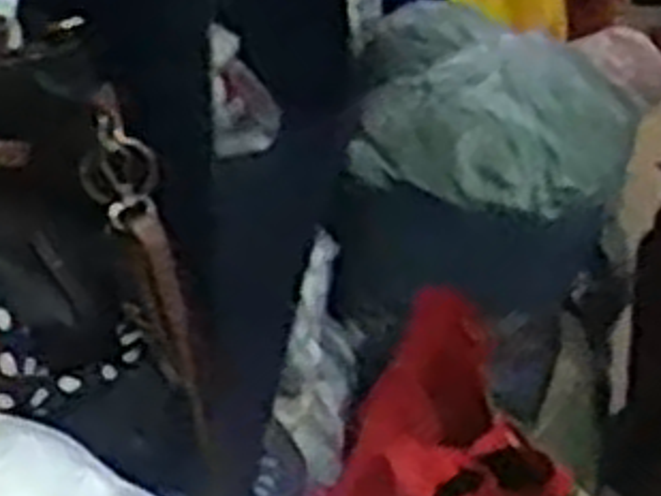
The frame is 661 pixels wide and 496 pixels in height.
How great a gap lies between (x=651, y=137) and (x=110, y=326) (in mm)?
1774

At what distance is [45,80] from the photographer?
2.350 feet

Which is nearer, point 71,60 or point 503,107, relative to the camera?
point 71,60

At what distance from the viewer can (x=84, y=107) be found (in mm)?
728

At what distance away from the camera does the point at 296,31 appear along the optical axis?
1.729 m

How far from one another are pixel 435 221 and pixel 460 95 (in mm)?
155

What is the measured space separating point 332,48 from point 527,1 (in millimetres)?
854

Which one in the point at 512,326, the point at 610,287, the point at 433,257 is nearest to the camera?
the point at 512,326

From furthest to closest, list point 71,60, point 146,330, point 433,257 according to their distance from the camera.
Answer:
point 433,257
point 146,330
point 71,60

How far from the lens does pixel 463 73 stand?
70.59 inches

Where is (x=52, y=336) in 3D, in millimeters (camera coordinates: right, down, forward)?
(-145, 46, 769)

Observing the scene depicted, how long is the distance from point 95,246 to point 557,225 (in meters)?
1.080

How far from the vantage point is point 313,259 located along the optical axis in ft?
5.481

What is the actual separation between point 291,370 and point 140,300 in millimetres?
727

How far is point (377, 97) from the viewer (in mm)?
1770

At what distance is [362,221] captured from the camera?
1.763 m

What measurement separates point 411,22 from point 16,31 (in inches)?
44.55

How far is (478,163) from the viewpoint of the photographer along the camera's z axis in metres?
1.734

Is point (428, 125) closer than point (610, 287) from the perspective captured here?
Yes

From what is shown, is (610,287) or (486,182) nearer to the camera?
(486,182)

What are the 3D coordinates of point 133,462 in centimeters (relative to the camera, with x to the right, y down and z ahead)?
(-10.5, 11.4, 78.9)

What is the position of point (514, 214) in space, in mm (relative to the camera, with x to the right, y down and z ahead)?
(217, -39, 1749)

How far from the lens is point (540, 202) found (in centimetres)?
173.6
